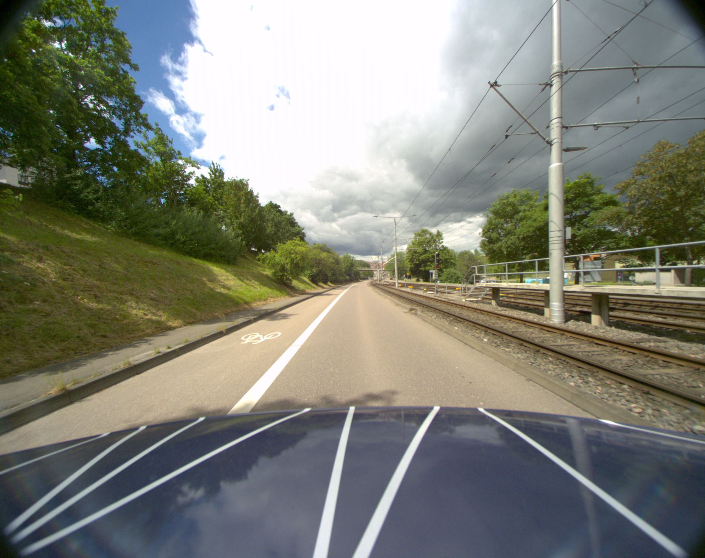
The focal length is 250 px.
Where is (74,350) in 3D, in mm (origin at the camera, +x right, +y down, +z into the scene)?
(-5720, 1464, 5152)

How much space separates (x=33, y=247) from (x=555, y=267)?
604 inches

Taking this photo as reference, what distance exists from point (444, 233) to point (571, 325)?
63.6 metres

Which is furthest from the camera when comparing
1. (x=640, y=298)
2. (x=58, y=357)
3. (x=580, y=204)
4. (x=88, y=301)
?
(x=580, y=204)

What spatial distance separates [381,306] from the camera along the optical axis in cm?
1441

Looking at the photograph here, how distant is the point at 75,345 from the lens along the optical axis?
5211 mm

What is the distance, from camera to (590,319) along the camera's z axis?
8311 mm

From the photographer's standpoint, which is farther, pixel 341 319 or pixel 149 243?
pixel 149 243

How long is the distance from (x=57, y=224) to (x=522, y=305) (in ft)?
70.2

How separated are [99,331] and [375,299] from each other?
14.8 meters

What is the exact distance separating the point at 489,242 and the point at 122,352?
31152 millimetres

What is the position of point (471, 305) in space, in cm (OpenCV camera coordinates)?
(634, 140, 1325)

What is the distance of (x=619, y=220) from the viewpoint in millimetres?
15286

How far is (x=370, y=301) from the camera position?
17.8m

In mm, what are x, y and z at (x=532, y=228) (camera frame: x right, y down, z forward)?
(14692, -4087, 20432)

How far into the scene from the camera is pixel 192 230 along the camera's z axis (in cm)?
1742

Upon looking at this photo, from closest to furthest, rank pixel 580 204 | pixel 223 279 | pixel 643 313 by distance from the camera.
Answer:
1. pixel 643 313
2. pixel 223 279
3. pixel 580 204

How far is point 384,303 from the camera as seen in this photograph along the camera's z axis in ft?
51.8

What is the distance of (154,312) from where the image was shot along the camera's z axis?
7.96m

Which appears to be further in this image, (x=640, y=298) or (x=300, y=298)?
(x=300, y=298)

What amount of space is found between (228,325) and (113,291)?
3.46 meters

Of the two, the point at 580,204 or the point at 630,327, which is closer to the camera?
the point at 630,327

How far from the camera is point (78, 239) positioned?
1027cm
